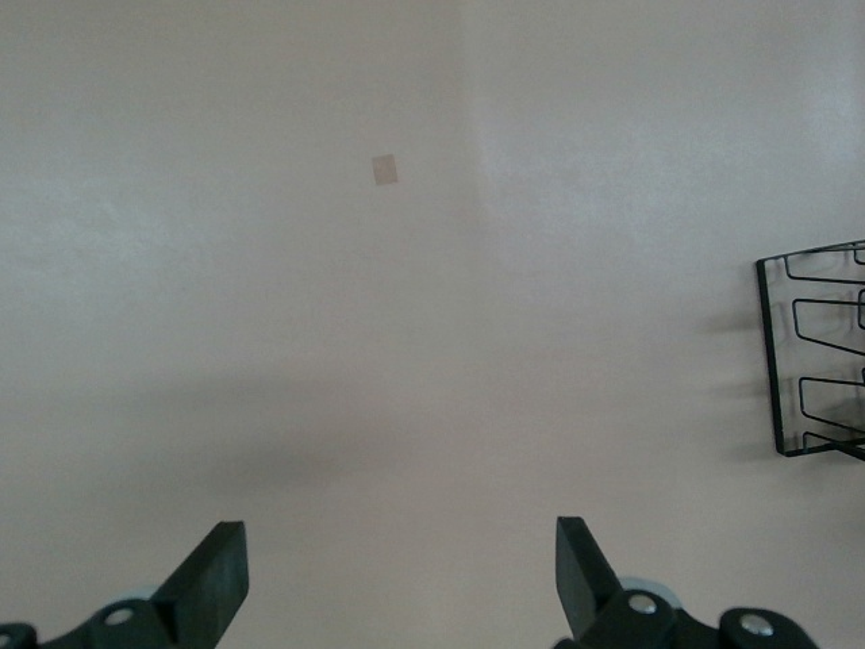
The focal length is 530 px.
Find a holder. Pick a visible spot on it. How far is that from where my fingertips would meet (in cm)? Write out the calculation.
Where the fingertips would meet: pixel (403, 528), depth ≈ 16.4 cm
Holder: pixel (819, 352), depth ≈ 58.1 cm
Ahead = object depth - fingertip depth = 58.1 - 16.4 = 41.7 cm
Right of the fingertips ≈ 43.9 cm
Down from the fingertips ≈ -3.8 cm
Distance = √(ahead² + right² + down²) = √(41.7² + 43.9² + (-3.8)²) = 60.7 cm
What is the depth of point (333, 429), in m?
0.58
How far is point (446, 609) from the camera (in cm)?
60.7
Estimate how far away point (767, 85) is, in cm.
55.1
